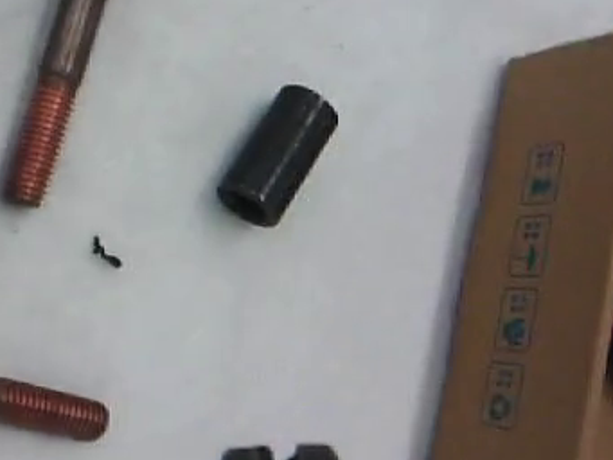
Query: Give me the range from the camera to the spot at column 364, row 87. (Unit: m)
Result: Close to 0.249 m.
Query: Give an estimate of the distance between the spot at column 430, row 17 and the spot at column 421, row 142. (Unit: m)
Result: Somewhere around 0.037 m.
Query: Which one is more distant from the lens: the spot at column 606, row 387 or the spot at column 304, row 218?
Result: The spot at column 606, row 387.
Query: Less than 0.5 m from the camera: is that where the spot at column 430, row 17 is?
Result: Yes.
